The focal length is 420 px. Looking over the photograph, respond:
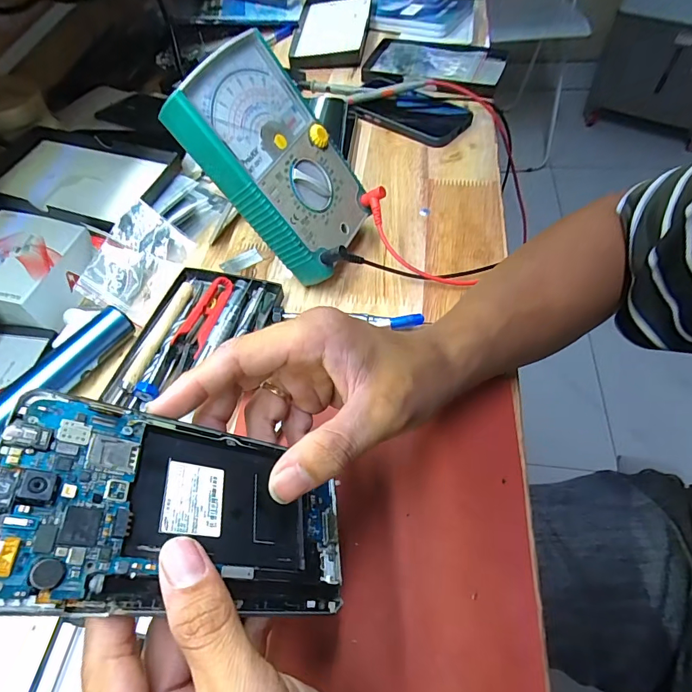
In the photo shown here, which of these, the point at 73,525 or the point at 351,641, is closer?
the point at 73,525

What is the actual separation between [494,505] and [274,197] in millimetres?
267

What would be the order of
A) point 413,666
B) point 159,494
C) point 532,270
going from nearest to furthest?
1. point 159,494
2. point 413,666
3. point 532,270

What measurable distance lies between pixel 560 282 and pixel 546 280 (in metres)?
0.010

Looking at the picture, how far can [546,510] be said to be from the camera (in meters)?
0.387

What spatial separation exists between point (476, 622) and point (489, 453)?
0.100 metres

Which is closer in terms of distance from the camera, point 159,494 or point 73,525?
point 73,525

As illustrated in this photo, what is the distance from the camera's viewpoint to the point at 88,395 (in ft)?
1.030

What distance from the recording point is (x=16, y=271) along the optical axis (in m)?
0.342

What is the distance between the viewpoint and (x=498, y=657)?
0.214m

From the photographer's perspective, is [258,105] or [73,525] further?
[258,105]

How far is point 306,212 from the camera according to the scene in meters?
0.349

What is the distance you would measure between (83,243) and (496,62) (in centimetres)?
57.5

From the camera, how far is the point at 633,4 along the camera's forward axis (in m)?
1.579

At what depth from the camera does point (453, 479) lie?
26.4 cm

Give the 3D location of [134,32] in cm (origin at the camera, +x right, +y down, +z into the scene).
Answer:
(-34.3, -49.6, 70.3)

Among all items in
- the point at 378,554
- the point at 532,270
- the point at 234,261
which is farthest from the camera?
the point at 234,261

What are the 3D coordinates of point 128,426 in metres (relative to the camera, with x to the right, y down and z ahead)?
(-0.092, 0.035, 0.167)

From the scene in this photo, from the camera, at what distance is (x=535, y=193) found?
1.832m

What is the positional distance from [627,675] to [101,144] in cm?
70.4

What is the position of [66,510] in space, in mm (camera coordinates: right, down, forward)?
(-99, 59, 136)

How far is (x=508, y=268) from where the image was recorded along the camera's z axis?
315 millimetres

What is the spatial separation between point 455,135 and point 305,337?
42.9 centimetres
